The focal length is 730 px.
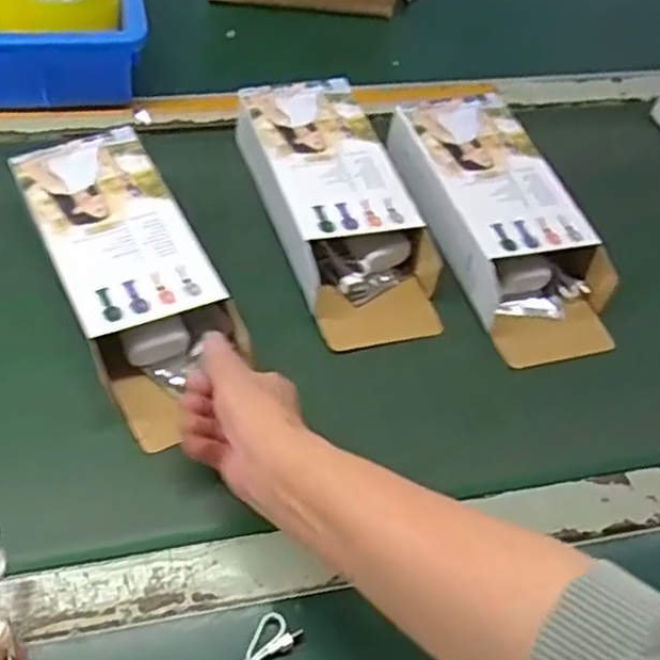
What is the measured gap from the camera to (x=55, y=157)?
21.83 inches

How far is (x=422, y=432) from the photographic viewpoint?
844mm

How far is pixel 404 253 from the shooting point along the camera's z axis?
0.584m

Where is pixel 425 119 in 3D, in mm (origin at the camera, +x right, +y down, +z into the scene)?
(79, -176, 646)

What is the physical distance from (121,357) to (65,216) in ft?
0.362

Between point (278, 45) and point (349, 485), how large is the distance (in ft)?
2.014

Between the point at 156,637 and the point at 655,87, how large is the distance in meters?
0.705

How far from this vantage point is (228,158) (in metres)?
0.694

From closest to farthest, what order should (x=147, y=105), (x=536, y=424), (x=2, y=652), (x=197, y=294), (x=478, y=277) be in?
(x=2, y=652) < (x=197, y=294) < (x=478, y=277) < (x=147, y=105) < (x=536, y=424)

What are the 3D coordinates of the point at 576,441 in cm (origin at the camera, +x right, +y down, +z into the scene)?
(27.0, 12.5, 82.7)

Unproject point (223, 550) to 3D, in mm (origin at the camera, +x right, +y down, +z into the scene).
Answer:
(-65, 134, 431)

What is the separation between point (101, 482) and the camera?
19.89 inches

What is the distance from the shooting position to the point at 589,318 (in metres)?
0.608

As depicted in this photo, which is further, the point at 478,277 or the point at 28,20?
the point at 28,20

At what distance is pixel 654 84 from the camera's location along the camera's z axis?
78.5 cm

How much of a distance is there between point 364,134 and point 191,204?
185 millimetres

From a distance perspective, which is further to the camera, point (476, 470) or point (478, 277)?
point (476, 470)

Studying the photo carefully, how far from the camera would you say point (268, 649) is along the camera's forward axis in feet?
1.271

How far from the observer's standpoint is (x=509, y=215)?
591mm

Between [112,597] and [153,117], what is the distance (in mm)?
440

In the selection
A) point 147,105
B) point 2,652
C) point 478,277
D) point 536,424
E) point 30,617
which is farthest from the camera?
point 536,424

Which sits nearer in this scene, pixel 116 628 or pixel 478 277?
pixel 116 628

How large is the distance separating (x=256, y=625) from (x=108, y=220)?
299 millimetres
